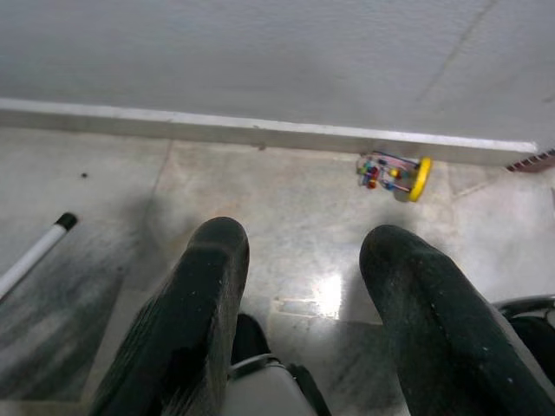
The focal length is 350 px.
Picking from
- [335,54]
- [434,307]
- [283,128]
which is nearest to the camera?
[434,307]

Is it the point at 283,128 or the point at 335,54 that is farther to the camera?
the point at 283,128

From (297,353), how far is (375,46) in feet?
1.657

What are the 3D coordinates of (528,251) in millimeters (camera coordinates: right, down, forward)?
(483, 85, 671)

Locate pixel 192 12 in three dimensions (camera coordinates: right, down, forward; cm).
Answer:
(-8.9, -19.9, 35.1)

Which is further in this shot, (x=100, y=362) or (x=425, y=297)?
(x=100, y=362)

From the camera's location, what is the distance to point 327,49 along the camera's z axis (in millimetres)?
393

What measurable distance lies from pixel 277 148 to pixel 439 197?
33.0cm

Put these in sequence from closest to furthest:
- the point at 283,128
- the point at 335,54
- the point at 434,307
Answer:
the point at 434,307
the point at 335,54
the point at 283,128

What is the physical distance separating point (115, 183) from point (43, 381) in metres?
0.363

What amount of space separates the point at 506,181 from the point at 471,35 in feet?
1.450

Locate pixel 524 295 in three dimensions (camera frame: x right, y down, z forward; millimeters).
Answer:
(465, 166, 658)

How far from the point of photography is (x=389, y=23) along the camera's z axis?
347 millimetres

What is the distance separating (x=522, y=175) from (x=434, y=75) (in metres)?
0.414

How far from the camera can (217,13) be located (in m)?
0.351

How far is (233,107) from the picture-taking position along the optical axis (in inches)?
21.72

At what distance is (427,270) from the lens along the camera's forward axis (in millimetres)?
71

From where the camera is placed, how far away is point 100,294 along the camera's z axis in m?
0.621

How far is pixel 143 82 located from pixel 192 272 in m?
0.498

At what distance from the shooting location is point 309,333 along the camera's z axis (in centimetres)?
62.7

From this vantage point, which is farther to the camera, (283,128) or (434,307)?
(283,128)

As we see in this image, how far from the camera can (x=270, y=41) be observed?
1.264 feet

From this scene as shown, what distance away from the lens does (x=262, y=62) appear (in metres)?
0.424
